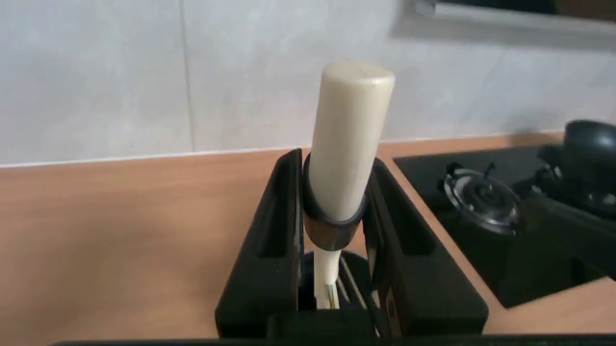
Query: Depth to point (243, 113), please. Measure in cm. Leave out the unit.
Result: 73.4
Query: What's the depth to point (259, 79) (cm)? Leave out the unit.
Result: 68.3
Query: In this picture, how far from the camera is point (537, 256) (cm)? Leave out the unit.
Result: 56.4
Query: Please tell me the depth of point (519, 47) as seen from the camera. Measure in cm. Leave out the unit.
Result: 81.2
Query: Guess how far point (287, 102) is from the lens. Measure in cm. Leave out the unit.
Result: 75.2
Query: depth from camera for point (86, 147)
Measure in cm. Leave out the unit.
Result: 67.0
